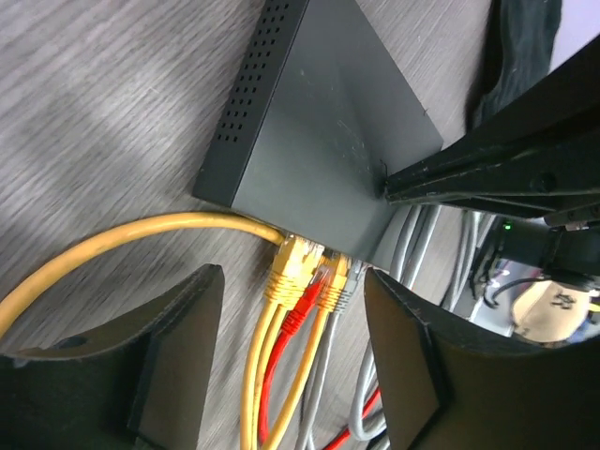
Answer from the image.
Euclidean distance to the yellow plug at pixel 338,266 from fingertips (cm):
6.0
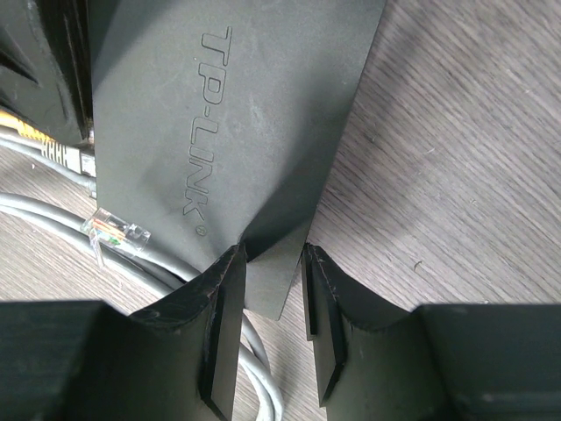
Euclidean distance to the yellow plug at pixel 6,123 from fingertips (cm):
14.0
